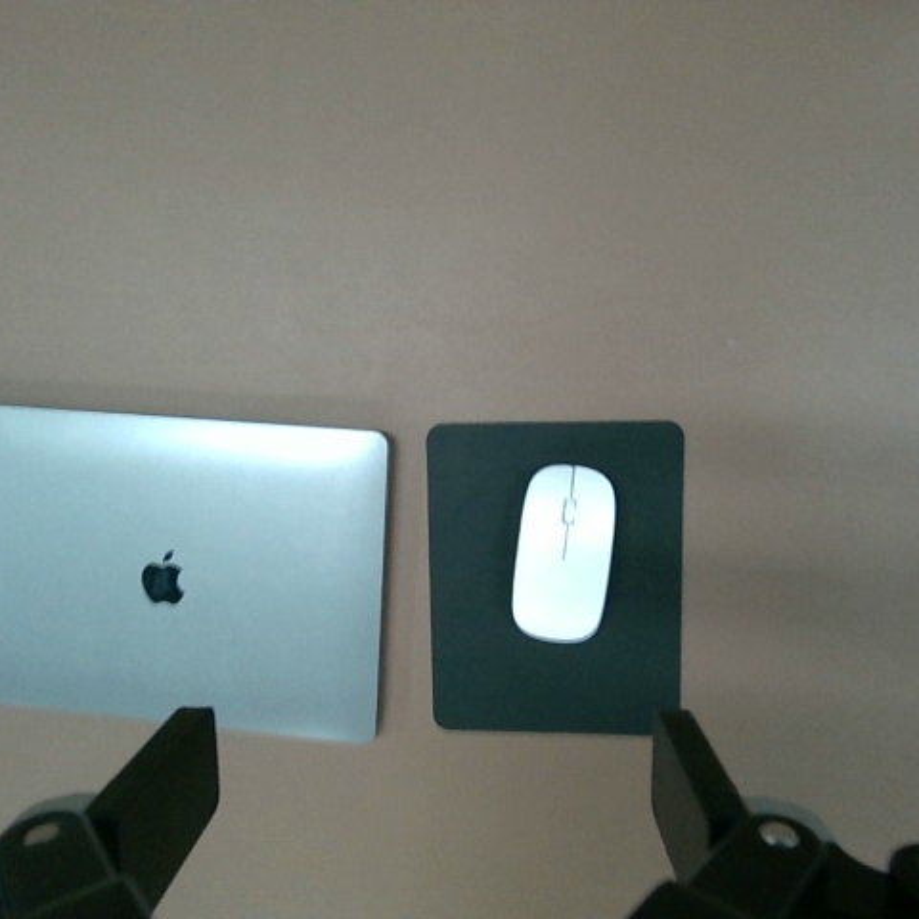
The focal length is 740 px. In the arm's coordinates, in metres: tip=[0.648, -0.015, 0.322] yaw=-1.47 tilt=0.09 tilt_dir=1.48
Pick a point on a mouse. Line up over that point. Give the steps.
Mouse: pixel (563, 552)
Going straight down, the gripper lands at: (508, 527)
Gap right in the picture ≈ 0.035 m
Gap up in the picture ≈ -0.014 m
Picture right, in the arm's axes = (cos(yaw), sin(yaw)) = (cos(-1.47), sin(-1.47)) = (0.101, -0.995)
Picture up, in the arm's axes = (-sin(yaw), cos(yaw)) = (0.995, 0.101)
Move = gap right * picture right + gap up * picture up = 0.035 * (0.101, -0.995) + (-0.014) * (0.995, 0.101) = (-0.010, -0.036) m
New position = tip + move = (0.648, -0.015) + (-0.010, -0.036) = (0.638, -0.051) m
Length of the move = sqrt((-0.010)^2 + (-0.036)^2) = 0.037 m
Lined up to begin with (within 0.02 m)? 0.037 >= 0.02, so no
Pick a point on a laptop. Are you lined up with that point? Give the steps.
Laptop: pixel (167, 571)
Going straight down, the gripper lands at: (508, 527)
Gap right in the picture ≈ -0.232 m
Gap up in the picture ≈ -0.029 m
Picture right, in the arm's axes = (cos(yaw), sin(yaw)) = (cos(-1.47), sin(-1.47)) = (0.101, -0.995)
Picture up, in the arm's axes = (-sin(yaw), cos(yaw)) = (0.995, 0.101)
Move = gap right * picture right + gap up * picture up = -0.232 * (0.101, -0.995) + (-0.029) * (0.995, 0.101) = (-0.052, 0.228) m
New position = tip + move = (0.648, -0.015) + (-0.052, 0.228) = (0.596, 0.213) m
Length of the move = sqrt((-0.052)^2 + 0.228^2) = 0.234 m
Lined up (within 0.02 m)? 0.234 >= 0.02, so no
